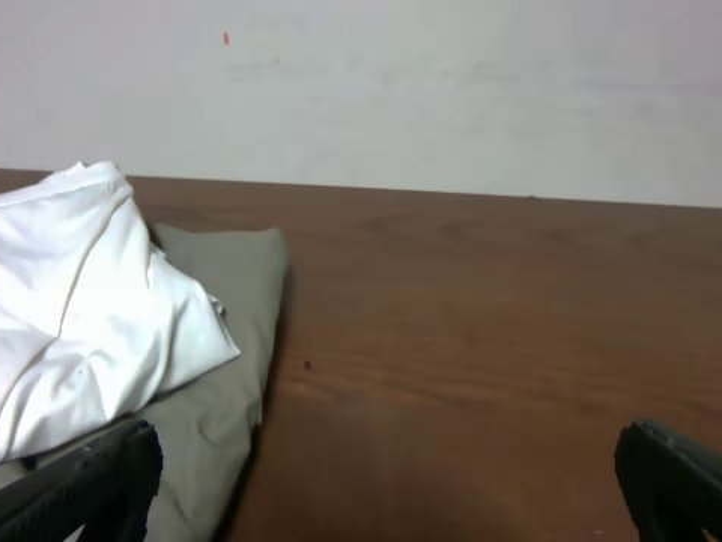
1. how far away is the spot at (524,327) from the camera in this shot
The spot at (524,327) sits about 387mm away.
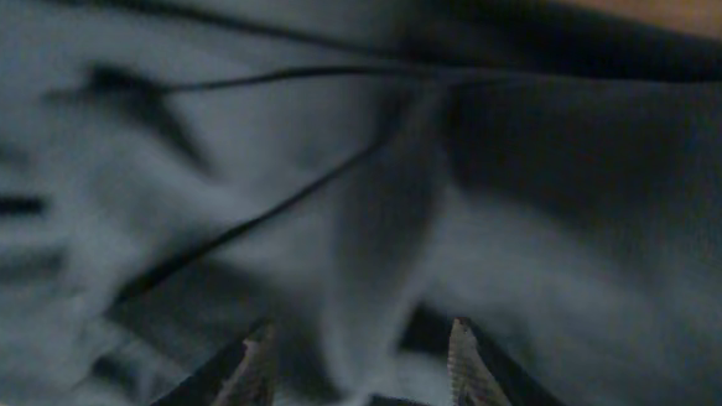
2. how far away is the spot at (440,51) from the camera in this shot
The spot at (440,51) sits about 136mm away.
